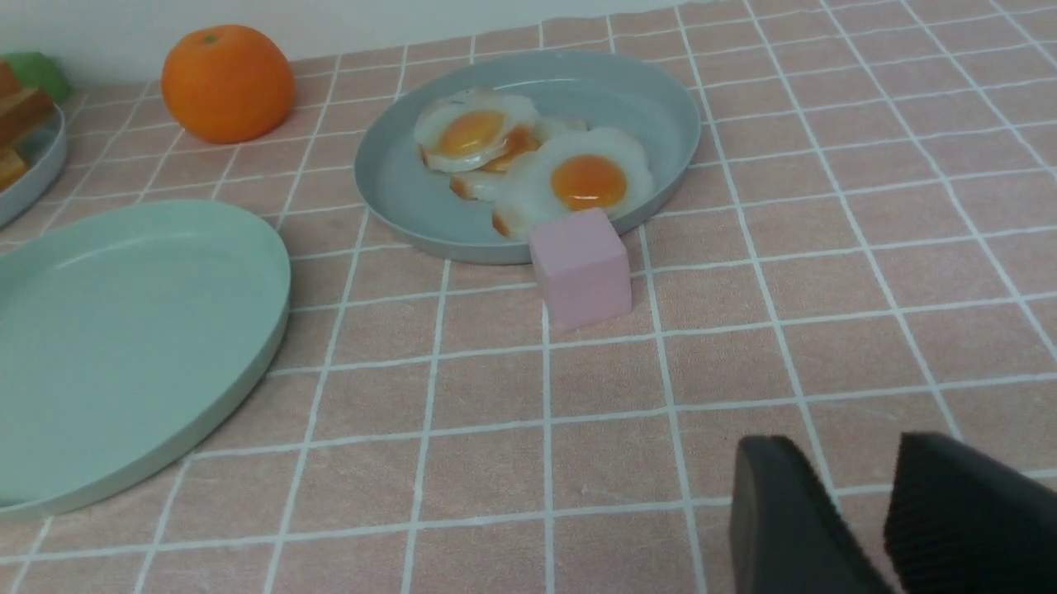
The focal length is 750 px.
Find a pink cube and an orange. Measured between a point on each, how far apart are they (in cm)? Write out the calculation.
Pink cube: at (583, 269), depth ≈ 29.7 cm
Orange: at (228, 83), depth ≈ 44.4 cm
Gap across the image ≈ 23.4 cm
Depth gap = 44.4 − 29.7 = 14.7 cm
Distance = √(gap across the image² + depth gap²) = √(23.4² + 14.7²) = 27.6 cm
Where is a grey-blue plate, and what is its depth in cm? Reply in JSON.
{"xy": [628, 91], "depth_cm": 44.6}
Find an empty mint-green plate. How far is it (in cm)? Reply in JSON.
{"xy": [123, 331], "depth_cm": 35.9}
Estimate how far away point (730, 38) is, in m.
0.492
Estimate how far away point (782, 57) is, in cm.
46.5
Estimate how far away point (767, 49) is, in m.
0.474
